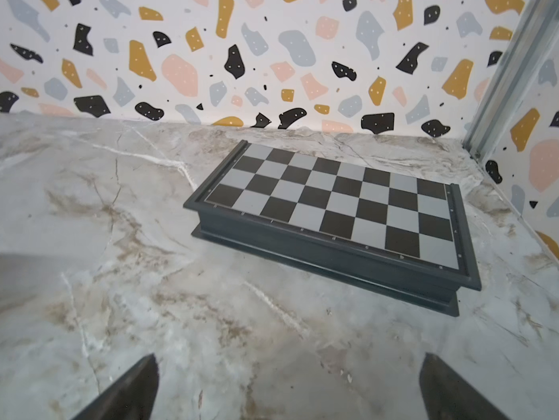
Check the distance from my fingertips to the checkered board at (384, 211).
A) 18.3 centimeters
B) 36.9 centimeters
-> A)
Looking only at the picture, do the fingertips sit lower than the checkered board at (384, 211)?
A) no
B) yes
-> B)
